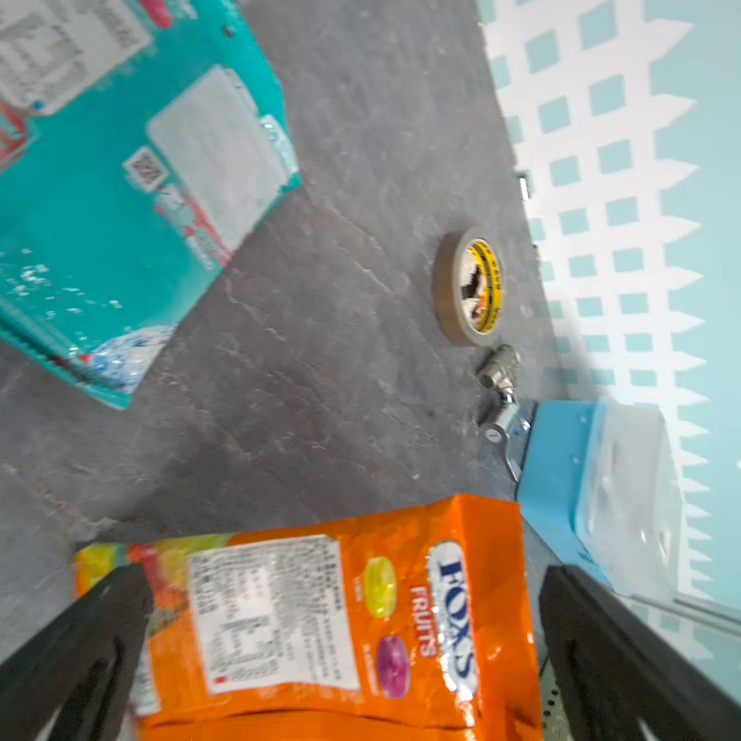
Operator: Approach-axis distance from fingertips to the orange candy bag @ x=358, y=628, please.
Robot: 0.024 meters
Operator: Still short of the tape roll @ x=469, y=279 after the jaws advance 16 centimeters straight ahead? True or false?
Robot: true
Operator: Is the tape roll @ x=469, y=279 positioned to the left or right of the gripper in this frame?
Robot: right
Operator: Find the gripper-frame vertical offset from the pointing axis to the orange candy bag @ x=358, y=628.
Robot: down 0.052 meters
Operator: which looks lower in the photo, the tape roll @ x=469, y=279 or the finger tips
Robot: the finger tips
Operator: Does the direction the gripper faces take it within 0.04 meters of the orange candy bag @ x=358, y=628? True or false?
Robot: false
